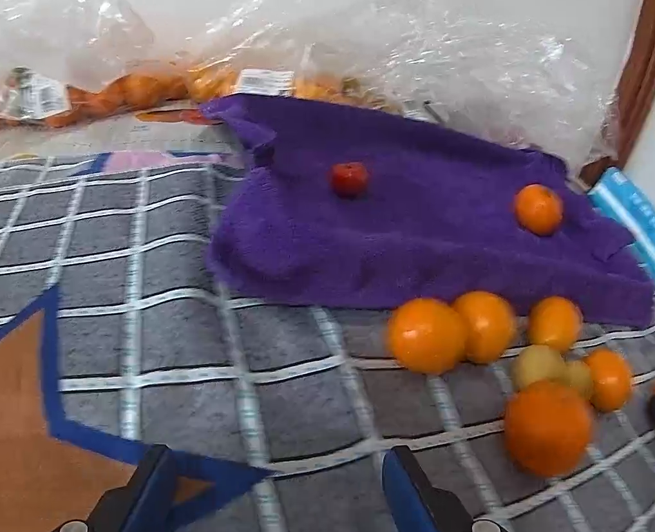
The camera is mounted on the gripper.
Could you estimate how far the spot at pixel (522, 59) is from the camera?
Around 0.349 meters.
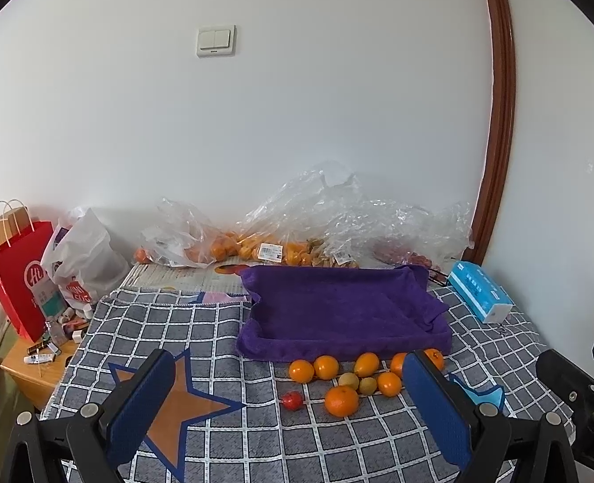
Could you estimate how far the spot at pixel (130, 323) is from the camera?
Around 0.375 meters.
